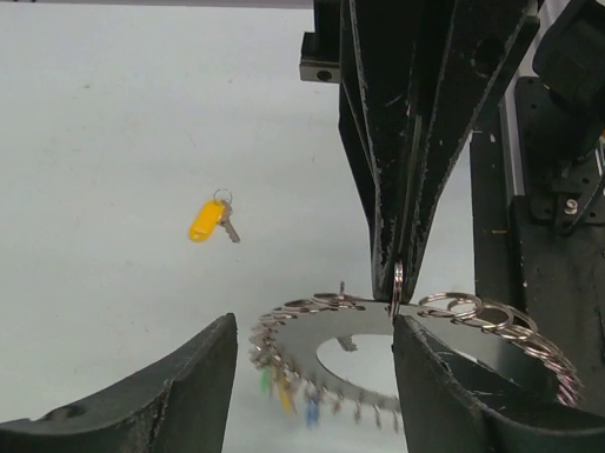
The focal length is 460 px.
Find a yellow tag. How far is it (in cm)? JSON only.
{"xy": [211, 214], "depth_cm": 46.0}
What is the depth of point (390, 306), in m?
0.164
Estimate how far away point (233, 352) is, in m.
0.144
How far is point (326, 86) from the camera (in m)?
0.548
